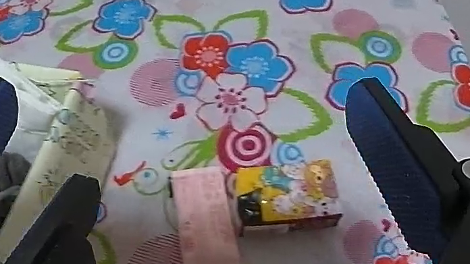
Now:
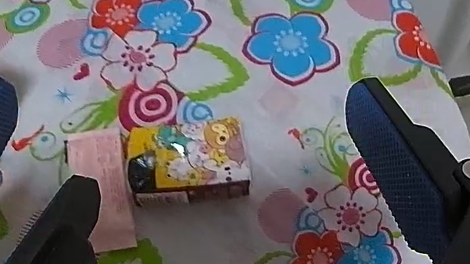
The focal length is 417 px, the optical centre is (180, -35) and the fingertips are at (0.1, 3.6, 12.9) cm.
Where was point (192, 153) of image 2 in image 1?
[293, 191]
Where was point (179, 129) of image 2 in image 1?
[281, 169]
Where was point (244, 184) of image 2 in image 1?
[337, 217]
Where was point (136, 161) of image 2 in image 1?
[244, 198]
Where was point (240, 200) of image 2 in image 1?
[328, 230]
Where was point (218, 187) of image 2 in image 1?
[316, 220]
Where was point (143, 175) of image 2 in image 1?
[251, 210]
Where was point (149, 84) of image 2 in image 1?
[244, 125]
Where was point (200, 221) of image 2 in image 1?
[296, 248]
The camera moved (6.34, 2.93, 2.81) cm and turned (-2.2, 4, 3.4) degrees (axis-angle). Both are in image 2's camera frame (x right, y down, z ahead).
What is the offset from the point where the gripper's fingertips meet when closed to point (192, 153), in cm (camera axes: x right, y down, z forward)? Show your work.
In image 1: (293, 191)
Lens distortion: too large to triangulate
Depth by eye ≈ 23.8 cm
Right of the camera ≈ 0.7 cm
Down from the camera ≈ 11.6 cm
From the fingertips = (right, down, depth) − fingertips = (0.7, 11.6, 23.8) − (0.1, 3.6, 12.9) = (0.6, 8.0, 10.9) cm
If I closed now, would that point be between the fingertips? no
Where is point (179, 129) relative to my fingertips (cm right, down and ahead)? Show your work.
In image 1: (281, 169)
Lens distortion: too large to triangulate
Depth by eye ≈ 25.7 cm
Right of the camera ≈ 0.0 cm
Down from the camera ≈ 10.7 cm
From the fingertips = (right, down, depth) − fingertips = (0.0, 10.7, 25.7) − (0.1, 3.6, 12.9) = (-0.1, 7.1, 12.8) cm
If I closed now, would that point be between the fingertips? no
